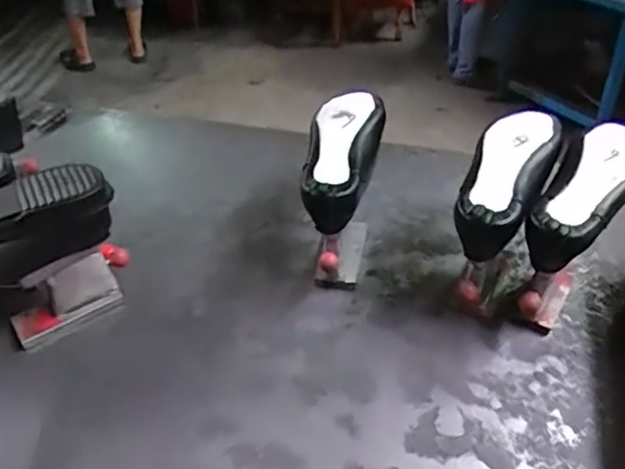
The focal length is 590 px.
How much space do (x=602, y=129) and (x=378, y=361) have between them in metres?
0.44

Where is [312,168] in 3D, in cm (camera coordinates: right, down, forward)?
(0.1, -8.6, 76.7)

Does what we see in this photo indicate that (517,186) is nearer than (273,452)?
No

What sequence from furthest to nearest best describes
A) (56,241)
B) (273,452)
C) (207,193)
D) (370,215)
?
(207,193)
(370,215)
(56,241)
(273,452)

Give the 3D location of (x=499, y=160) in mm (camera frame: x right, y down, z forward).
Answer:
(238, -95, 756)

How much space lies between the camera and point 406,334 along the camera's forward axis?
787 millimetres

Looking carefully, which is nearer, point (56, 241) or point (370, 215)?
point (56, 241)

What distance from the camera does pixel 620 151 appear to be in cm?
75.4

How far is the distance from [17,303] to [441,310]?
585mm

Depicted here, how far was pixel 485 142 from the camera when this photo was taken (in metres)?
0.78

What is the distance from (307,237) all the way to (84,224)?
334 millimetres

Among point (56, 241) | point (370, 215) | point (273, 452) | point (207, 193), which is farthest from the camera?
point (207, 193)

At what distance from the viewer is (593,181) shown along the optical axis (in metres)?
0.72

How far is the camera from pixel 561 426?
0.66 m

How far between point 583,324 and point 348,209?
0.35m

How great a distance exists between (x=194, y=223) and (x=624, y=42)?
6.262ft

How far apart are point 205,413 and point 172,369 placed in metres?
0.08

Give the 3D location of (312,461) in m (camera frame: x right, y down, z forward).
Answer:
(0.000, 0.242, 0.631)

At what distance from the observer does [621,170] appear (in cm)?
73.6

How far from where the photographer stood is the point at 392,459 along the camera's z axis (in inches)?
24.87

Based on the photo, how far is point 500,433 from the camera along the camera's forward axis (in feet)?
2.16

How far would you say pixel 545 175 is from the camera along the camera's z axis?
2.489ft

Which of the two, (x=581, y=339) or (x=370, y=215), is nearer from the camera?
(x=581, y=339)
